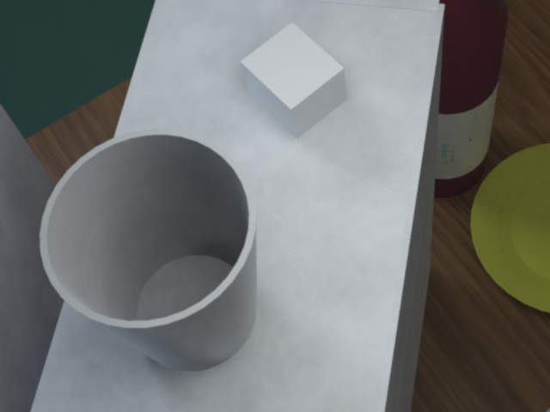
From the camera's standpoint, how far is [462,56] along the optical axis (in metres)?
0.747

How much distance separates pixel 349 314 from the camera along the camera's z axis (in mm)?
486

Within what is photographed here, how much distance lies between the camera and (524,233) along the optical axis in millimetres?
925

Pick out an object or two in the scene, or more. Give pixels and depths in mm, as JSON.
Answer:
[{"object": "block", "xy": [295, 80], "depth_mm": 516}]

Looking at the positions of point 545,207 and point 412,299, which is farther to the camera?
point 545,207

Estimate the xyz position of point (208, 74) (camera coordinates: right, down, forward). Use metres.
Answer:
(-0.038, -0.076, 0.562)

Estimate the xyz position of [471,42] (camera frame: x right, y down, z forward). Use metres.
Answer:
(0.149, -0.124, 0.741)

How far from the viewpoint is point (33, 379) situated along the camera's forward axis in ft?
2.076

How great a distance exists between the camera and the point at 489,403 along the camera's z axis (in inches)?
33.89

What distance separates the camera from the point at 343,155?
20.75 inches

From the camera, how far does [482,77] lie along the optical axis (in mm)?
781

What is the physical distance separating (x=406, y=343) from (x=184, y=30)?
0.239 m

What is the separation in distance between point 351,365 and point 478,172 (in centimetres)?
50.3

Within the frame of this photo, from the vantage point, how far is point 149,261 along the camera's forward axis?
49.6cm

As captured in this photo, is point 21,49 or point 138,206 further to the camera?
point 21,49

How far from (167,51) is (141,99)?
0.035 metres

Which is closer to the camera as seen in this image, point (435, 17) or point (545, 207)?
point (435, 17)

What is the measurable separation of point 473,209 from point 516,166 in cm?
6.4
